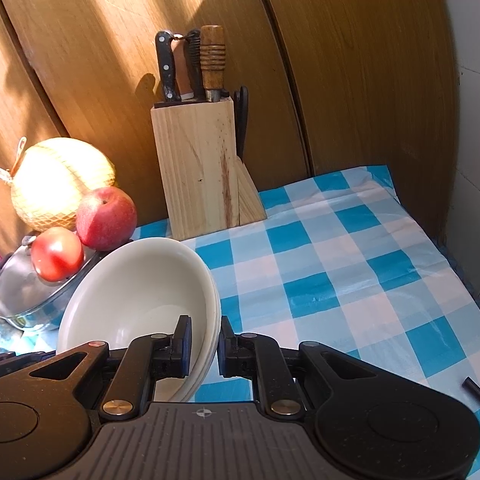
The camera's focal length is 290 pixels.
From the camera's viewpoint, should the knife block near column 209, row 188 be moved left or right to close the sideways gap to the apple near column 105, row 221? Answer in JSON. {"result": "left"}
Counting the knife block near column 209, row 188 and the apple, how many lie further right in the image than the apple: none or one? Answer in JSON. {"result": "one"}
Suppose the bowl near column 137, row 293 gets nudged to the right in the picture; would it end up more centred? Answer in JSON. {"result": "yes"}
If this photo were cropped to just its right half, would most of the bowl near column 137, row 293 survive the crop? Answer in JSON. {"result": "no"}
